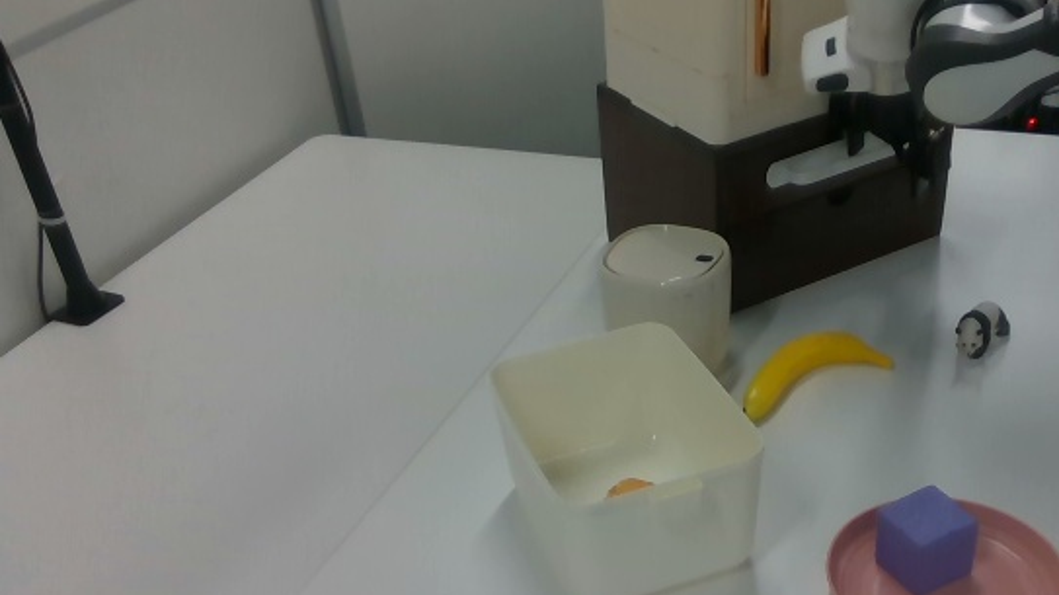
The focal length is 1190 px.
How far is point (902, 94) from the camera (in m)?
1.188
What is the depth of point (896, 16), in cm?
108.2
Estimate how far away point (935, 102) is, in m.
1.041
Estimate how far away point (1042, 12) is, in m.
0.968
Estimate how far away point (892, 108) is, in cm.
120.0
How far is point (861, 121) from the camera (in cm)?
127.8
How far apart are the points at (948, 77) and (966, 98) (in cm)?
2.5
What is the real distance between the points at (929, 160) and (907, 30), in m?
0.179
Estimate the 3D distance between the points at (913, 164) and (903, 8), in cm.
22.9
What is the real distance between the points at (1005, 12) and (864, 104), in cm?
21.6
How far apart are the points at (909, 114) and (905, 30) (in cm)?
12.6
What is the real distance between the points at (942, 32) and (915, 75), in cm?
4.2
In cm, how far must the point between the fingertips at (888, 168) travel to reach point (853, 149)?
4.6
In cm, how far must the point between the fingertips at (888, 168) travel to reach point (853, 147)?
4.7
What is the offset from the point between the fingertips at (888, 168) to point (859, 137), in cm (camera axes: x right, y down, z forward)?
-3.3, -3.5, 0.0
